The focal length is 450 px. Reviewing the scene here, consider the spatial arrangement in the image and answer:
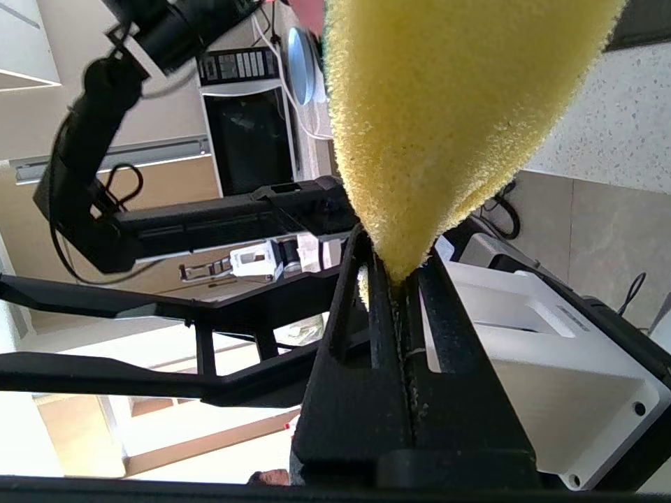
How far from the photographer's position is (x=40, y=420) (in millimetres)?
3017

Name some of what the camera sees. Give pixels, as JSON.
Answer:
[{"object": "sponge", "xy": [450, 105]}]

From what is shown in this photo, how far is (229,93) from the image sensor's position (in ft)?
4.791

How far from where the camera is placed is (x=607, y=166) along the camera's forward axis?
1.197 feet

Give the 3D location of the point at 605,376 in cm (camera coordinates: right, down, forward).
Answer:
(22.0, 10.2, 35.8)

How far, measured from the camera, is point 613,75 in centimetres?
34.2

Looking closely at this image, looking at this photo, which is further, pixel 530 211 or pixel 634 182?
pixel 530 211

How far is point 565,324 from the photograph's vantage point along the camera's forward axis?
16.45 inches

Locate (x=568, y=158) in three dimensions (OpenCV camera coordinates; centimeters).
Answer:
(21.2, -8.5, 40.2)

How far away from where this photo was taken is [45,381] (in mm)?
248

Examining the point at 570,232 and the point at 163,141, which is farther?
the point at 163,141

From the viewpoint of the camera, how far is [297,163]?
1.657m

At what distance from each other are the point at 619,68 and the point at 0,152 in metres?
2.022

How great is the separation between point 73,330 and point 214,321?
12.150ft

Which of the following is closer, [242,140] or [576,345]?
[576,345]

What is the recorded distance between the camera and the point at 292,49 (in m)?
1.294

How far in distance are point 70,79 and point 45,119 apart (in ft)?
0.591

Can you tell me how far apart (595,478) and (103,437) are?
11.620 ft
